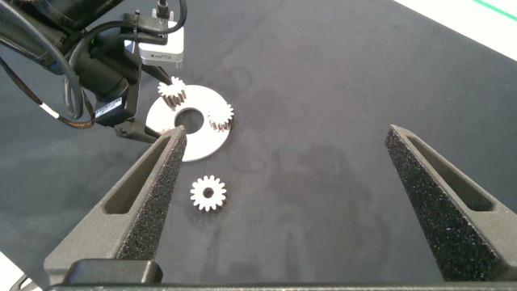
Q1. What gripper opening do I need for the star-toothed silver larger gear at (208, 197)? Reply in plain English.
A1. Around 2.1 inches, I'd say.

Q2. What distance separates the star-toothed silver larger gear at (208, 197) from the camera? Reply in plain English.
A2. It's roughly 15.6 inches from the lens.

